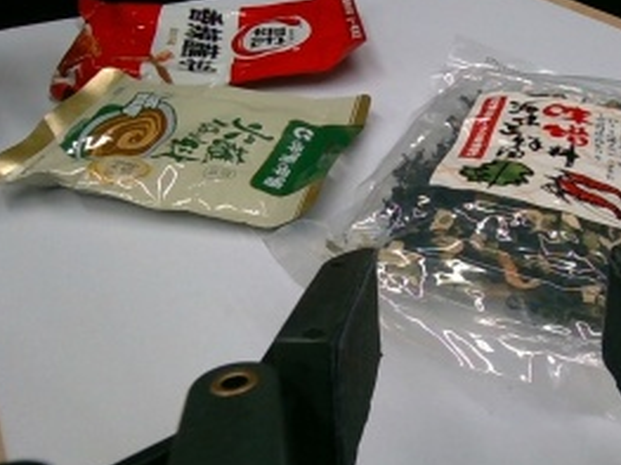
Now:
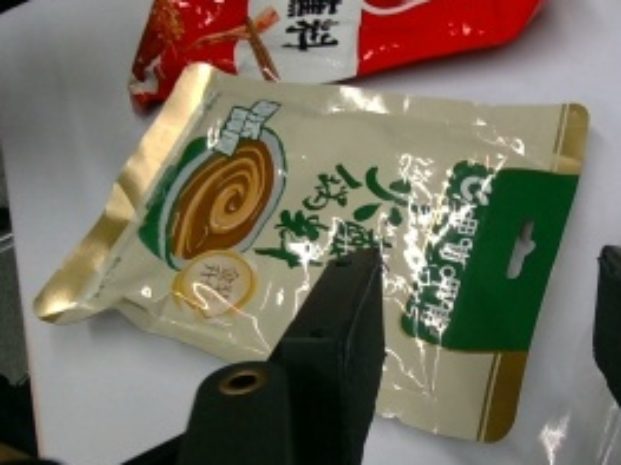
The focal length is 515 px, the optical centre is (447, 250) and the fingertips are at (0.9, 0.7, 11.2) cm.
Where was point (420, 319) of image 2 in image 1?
[264, 182]
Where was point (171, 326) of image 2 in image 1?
[85, 185]
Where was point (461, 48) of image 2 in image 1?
[298, 72]
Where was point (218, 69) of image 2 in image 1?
[127, 74]
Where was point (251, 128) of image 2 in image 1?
[151, 102]
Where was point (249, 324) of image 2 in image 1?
[141, 189]
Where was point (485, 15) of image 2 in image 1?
[314, 59]
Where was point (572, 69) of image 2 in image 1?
[366, 88]
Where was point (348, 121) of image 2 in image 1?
[221, 102]
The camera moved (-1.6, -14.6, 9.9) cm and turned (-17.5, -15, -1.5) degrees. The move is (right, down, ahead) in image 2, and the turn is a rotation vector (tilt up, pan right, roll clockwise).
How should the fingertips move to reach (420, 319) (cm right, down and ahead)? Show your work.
In image 1: (264, 182)
Lens distortion: small
With the camera's turn undone = (264, 182) rotated by (17.5, 15, 1.5) degrees = (401, 15)
Shift in y = 15 − 319 = -304 px
Pixels from centre = 15 − 250 = -235 px
Depth = (focal length × move down − pixels from centre × move ahead) / shift = (515 × (-14.6) − (-235) × 9.9) / (-304) = (-7519 − (-2326.5)) / (-304) = -5192.5 / (-304) = 17.1 cm
Right of the camera = (x − centre x) × depth / focal length = (420 − 447) × 17.1 / 515 = -0.9 cm
Down from the camera = (y − centre y) × depth / focal length = (319 − 250) × 17.1 / 515 = 2.3 cm
From the fingertips = (right, down, depth) − fingertips = (-0.9, 2.3, 17.1) − (0.9, 0.7, 11.2) = (-1.8, 1.6, 5.9) cm
Is that point where the fingertips would close? no
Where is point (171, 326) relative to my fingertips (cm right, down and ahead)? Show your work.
In image 1: (85, 185)
Lens distortion: small
With the camera's turn undone = (85, 185) rotated by (17.5, 15, 1.5) degrees = (242, 26)
Shift in y = 26 − 326 = -300 px
Pixels from centre = 26 − 250 = -224 px
Depth = (focal length × move down − pixels from centre × move ahead) / shift = (515 × (-14.6) − (-224) × 9.9) / (-300) = (-7519 − (-2217.6)) / (-300) = -5301.4 / (-300) = 17.7 cm
Right of the camera = (x − centre x) × depth / focal length = (171 − 447) × 17.7 / 515 = -9.5 cm
Down from the camera = (y − centre y) × depth / focal length = (326 − 250) × 17.7 / 515 = 2.6 cm
From the fingertips = (right, down, depth) − fingertips = (-9.5, 2.6, 17.7) − (0.9, 0.7, 11.2) = (-10.4, 1.9, 6.5) cm
Is that point where the fingertips would close? no
